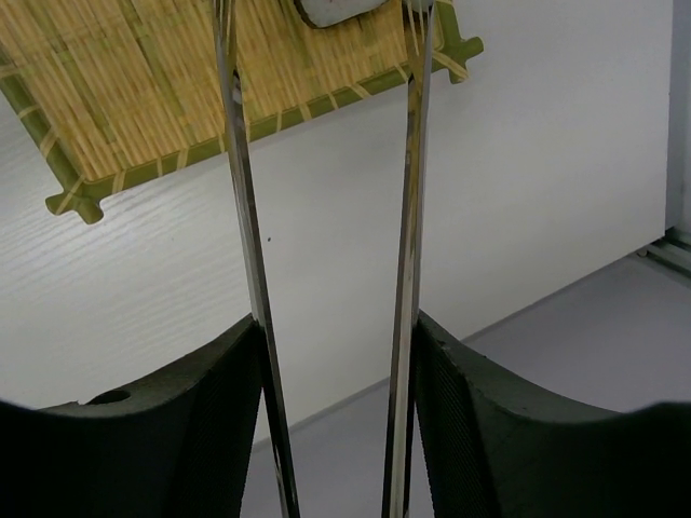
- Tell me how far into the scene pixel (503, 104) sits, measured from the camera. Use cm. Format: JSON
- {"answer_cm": 25.9}
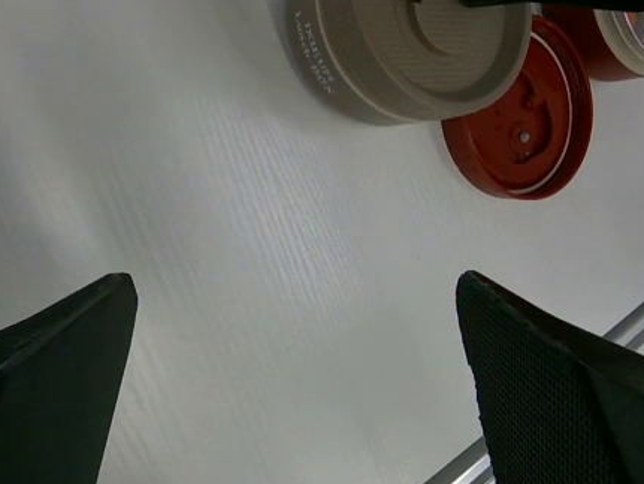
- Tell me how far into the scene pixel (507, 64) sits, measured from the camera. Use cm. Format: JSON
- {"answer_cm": 29.3}
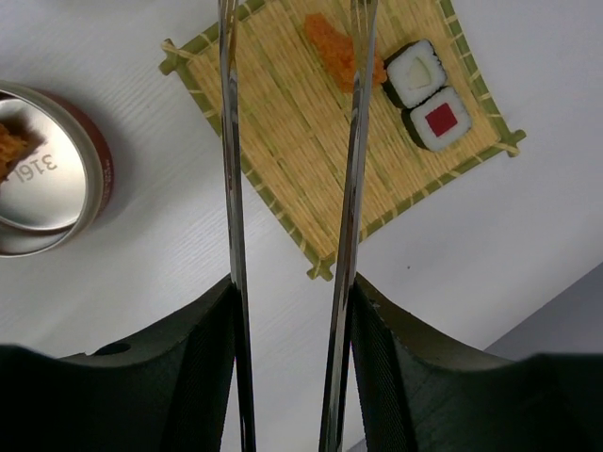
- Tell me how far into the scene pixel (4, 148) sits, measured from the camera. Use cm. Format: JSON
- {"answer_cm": 24.4}
